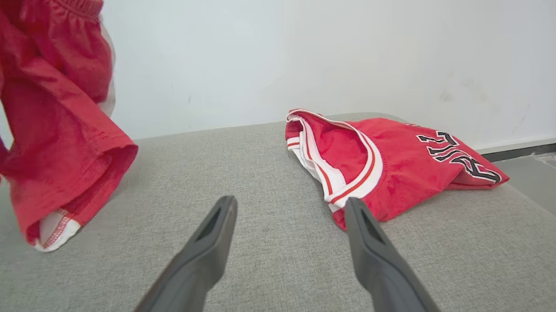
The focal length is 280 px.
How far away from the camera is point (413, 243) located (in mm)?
220

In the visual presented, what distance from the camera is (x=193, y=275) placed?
73 mm

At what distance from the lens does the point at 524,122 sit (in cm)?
86.9

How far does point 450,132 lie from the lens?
0.855 metres

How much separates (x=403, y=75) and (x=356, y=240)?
776 mm

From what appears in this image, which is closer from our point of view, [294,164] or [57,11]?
[57,11]

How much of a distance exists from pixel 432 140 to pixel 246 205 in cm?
22.4

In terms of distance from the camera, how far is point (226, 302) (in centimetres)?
18.8

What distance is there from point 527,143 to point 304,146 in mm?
1030

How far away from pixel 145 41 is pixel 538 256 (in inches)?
29.51

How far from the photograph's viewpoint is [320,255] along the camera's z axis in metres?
0.214

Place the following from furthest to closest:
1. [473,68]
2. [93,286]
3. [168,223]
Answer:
[473,68]
[168,223]
[93,286]

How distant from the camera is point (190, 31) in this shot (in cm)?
64.2

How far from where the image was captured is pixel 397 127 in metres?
0.319

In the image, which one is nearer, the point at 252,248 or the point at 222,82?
the point at 252,248

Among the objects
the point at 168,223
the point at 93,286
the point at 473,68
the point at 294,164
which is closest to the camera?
the point at 93,286

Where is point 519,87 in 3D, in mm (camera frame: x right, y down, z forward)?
(750, -213, 807)

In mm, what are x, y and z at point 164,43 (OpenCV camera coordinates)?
(-256, -255, 647)

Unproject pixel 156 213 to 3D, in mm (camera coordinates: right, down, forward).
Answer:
(-114, 54, 266)

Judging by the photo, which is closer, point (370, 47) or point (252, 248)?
point (252, 248)

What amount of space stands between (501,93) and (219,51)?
842mm

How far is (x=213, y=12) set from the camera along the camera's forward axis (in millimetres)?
630

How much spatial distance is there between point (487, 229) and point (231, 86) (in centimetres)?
61.5
